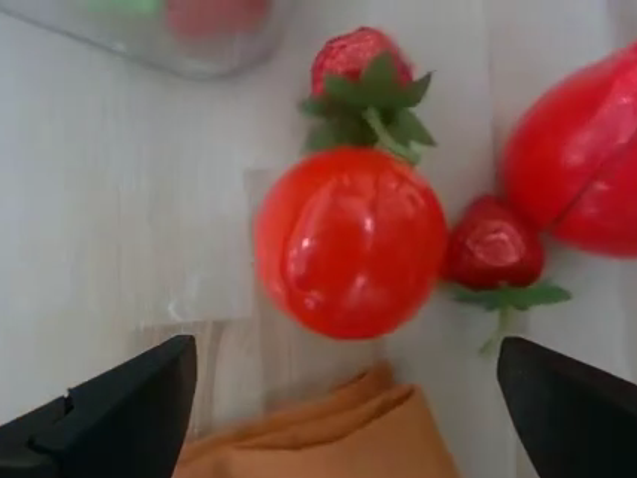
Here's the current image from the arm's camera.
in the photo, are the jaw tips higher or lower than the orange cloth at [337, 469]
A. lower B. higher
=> B
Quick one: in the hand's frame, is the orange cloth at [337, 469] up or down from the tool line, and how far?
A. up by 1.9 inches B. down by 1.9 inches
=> B
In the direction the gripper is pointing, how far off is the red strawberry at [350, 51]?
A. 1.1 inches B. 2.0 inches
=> B
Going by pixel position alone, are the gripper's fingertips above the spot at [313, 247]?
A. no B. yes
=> A
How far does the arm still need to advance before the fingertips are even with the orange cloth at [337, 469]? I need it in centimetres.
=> 1.8 centimetres.
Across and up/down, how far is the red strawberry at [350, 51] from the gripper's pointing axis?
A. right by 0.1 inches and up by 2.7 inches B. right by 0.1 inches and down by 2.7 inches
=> A
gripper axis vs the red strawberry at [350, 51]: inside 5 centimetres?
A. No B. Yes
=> A
